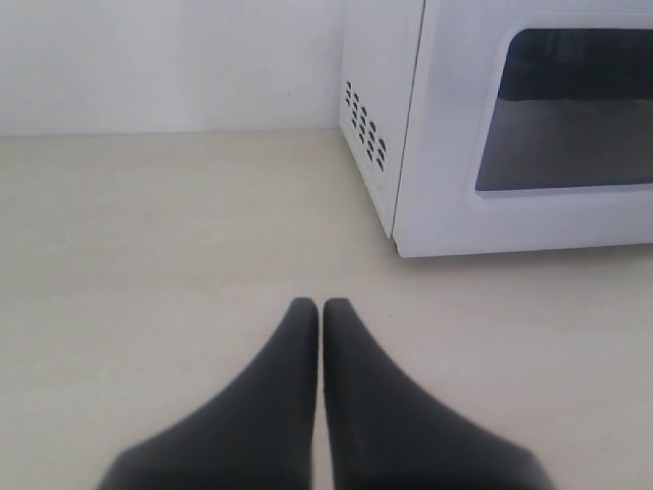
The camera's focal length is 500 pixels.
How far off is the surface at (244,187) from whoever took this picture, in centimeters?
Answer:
Approx. 52.7 cm.
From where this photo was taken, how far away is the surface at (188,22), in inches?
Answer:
Approx. 21.6 in.
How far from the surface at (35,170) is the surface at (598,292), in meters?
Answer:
Approx. 0.553 m.
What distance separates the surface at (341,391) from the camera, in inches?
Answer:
Approx. 3.0 in.
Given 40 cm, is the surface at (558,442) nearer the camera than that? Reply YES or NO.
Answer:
YES.
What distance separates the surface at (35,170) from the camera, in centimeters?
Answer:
Approx. 53.7 cm.
